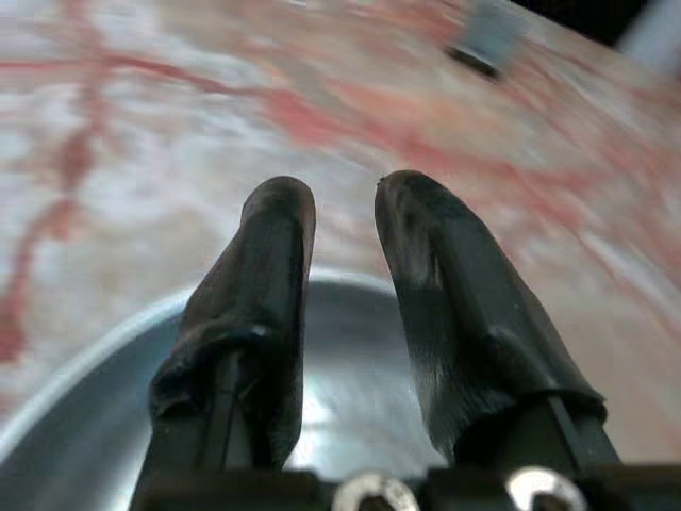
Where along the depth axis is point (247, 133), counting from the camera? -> About 10.1 inches.
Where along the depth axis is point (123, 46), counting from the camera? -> About 10.9 inches.
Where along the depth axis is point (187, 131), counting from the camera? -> About 9.6 inches.
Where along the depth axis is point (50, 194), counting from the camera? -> About 7.6 inches.
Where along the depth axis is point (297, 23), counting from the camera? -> About 14.8 inches.
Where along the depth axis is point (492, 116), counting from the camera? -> About 14.7 inches.
